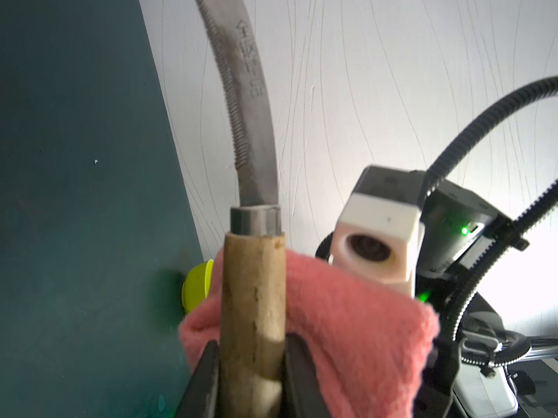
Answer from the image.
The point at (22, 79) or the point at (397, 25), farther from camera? point at (397, 25)
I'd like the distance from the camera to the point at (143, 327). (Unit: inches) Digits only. 11.7
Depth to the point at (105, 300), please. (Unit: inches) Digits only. 9.3
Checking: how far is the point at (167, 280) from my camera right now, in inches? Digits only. 15.0
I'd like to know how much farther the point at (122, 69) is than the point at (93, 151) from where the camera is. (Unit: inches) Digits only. 3.2
